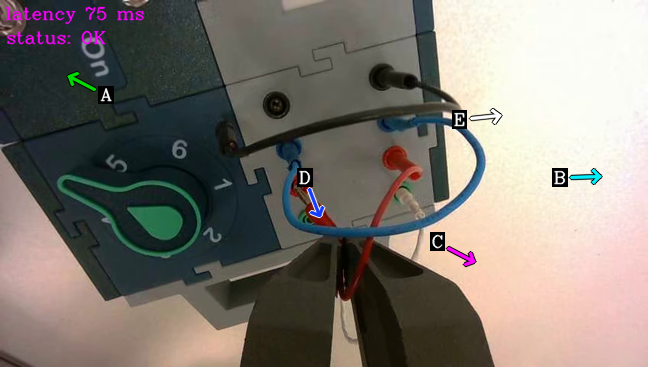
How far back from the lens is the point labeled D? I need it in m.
0.15 m
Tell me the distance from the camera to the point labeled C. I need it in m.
0.34 m
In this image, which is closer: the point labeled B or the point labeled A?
the point labeled A
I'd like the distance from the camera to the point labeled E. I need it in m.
0.28 m
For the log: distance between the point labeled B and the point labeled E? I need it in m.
0.14 m
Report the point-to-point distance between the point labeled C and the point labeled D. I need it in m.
0.25 m
